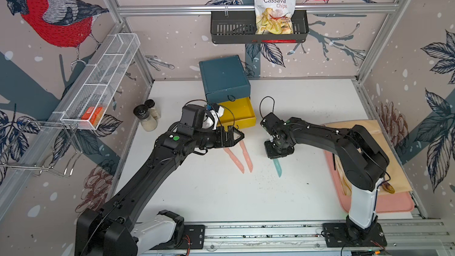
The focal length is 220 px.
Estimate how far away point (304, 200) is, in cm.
82.8
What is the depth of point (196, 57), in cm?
118.2
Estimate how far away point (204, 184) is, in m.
0.869
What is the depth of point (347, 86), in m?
1.209
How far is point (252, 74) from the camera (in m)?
1.265
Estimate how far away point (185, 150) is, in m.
0.560
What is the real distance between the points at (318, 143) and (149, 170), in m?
0.428
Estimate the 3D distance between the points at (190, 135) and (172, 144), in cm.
6.6
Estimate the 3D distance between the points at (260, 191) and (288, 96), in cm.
50.3
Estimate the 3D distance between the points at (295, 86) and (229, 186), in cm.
63.5
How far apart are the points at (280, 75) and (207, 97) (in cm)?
53.4
